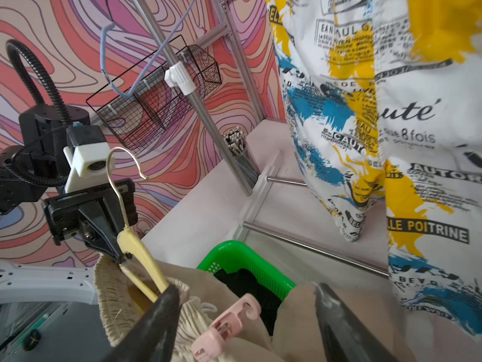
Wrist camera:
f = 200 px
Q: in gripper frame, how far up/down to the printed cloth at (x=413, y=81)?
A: 8.0 centimetres up.
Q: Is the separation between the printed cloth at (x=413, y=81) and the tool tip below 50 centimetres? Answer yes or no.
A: Yes.
